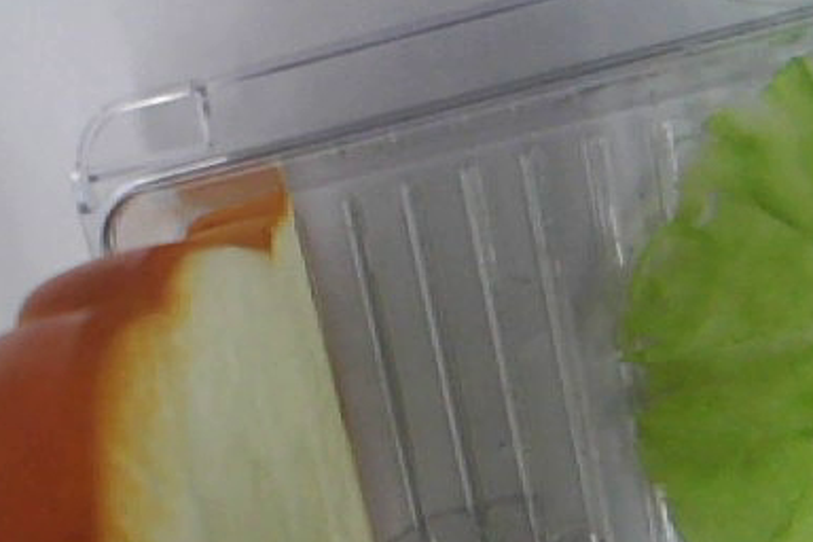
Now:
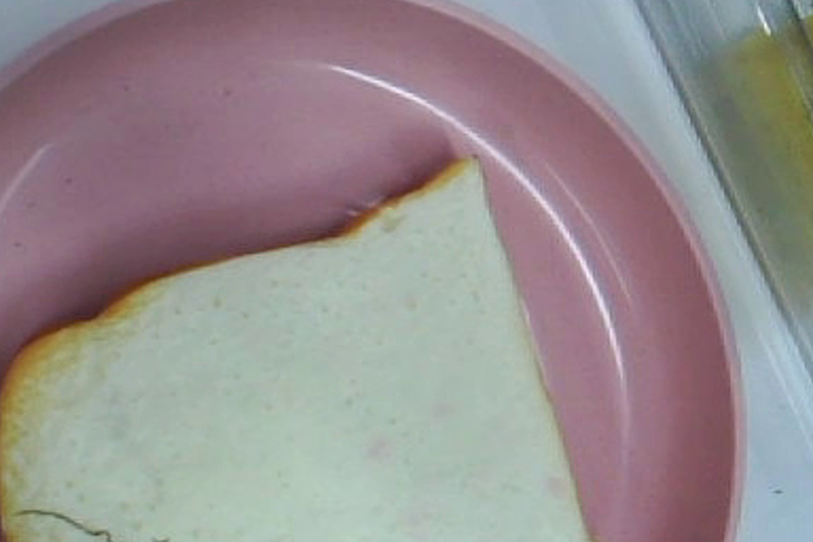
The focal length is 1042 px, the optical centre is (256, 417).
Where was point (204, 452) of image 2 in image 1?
out of view
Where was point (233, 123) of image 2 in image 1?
out of view
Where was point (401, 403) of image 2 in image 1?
out of view
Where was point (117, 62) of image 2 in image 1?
out of view
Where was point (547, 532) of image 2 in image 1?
out of view
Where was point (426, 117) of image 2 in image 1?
out of view
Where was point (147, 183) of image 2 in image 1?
out of view
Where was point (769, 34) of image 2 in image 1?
out of view
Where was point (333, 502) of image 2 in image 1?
out of view
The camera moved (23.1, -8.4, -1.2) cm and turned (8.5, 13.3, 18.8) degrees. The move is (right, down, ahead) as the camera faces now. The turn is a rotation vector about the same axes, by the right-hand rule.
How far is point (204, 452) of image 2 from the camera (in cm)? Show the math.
Same point in image 1: out of view, so can't triangulate
Depth by eye: about 23.0 cm
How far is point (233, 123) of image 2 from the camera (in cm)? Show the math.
Same point in image 1: out of view, so can't triangulate
Depth by eye: about 24.8 cm
